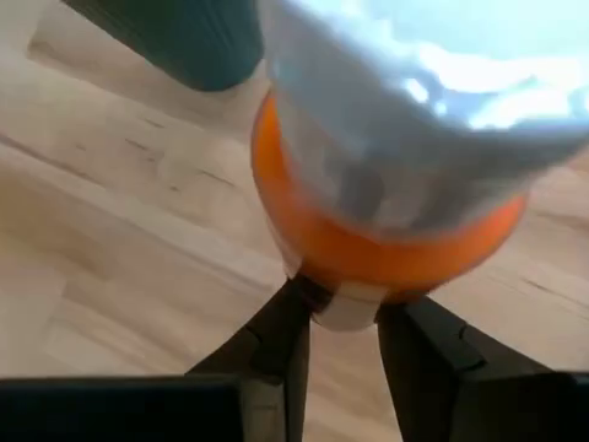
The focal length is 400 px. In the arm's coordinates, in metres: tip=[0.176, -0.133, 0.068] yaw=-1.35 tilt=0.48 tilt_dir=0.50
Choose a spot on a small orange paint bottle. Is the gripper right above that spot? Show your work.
Small orange paint bottle: at (388, 232)
Going straight down, the gripper lands at: (348, 288)
Error right in the picture ≈ 0.008 m
Error up in the picture ≈ 0.012 m
Picture right, in the arm's axes = (cos(yaw), sin(yaw)) = (cos(-1.35), sin(-1.35)) = (0.219, -0.976)
Picture up, in the arm's axes = (-sin(yaw), cos(yaw)) = (0.976, 0.219)
Move = error right * picture right + error up * picture up = 0.008 * (0.219, -0.976) + 0.012 * (0.976, 0.219) = (0.013, -0.005) m
New position = tip + move = (0.176, -0.133) + (0.013, -0.005) = (0.189, -0.138) m
Distance to move = sqrt(0.013^2 + (-0.005)^2) = 0.014 m
Lined up (within 0.02 m)? 0.014 < 0.02, so yes
